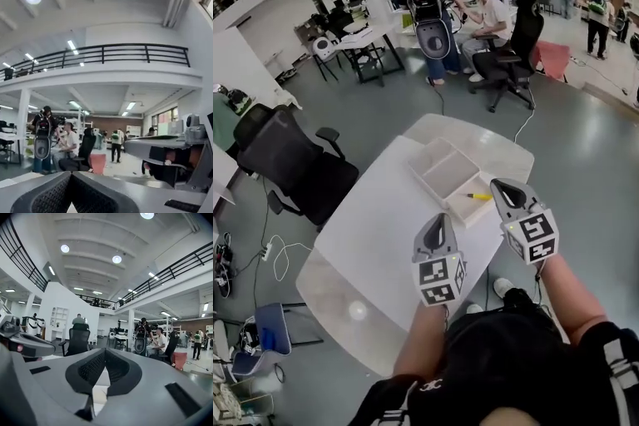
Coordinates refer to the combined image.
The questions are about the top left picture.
how far away is the spot at pixel [129, 124] from the camera in this shot
No need to be exact.
Answer:
6.1 m
What is the distance between the camera and the spot at pixel [55, 38]? No need to be exact.
Answer:
4.7 m
From the camera's viewpoint, is the spot at pixel [28, 49] closer in than the spot at pixel [160, 91]?
Answer:
no
How far off is the spot at pixel [127, 39] from whoever took this picture? No need to be exact.
Answer:
3.3 m
